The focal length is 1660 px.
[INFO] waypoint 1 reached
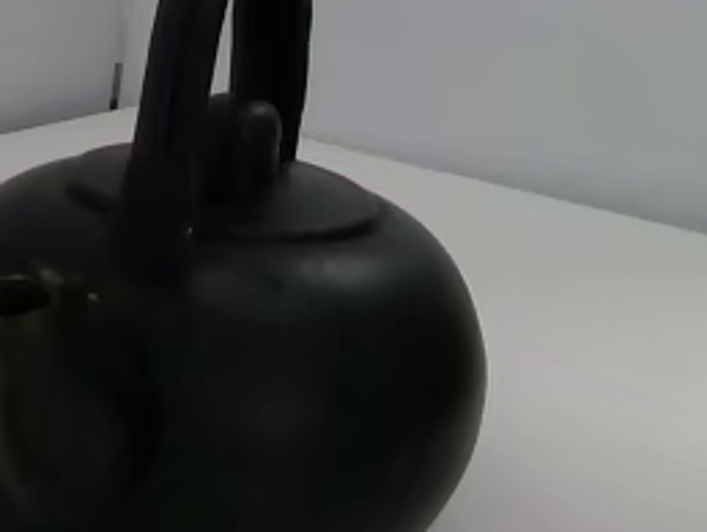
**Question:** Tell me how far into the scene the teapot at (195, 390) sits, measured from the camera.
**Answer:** It's roughly 33.0 cm from the lens.

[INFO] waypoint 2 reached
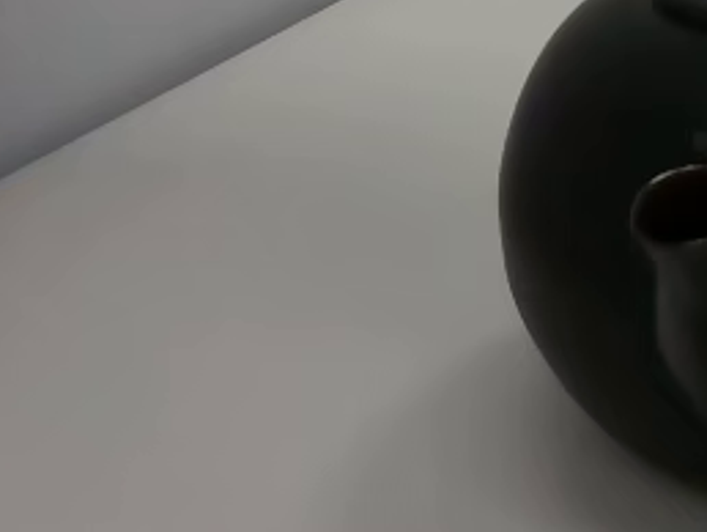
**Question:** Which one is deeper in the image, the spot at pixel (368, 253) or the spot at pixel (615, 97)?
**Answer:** The spot at pixel (368, 253) lies farther out.

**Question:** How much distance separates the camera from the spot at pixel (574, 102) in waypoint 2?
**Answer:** It's roughly 27.5 cm from the lens.

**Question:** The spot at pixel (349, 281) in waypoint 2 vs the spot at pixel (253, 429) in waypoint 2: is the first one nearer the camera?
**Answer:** no

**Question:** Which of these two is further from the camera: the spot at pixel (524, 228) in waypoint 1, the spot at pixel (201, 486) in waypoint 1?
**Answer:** That would be the spot at pixel (524, 228) in waypoint 1.

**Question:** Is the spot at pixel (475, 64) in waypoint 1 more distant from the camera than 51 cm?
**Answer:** yes

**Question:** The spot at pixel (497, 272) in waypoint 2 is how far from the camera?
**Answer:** It's 38.2 cm away.

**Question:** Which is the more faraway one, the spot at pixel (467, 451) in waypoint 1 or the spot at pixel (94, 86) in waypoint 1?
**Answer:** Looks like the spot at pixel (94, 86) in waypoint 1.

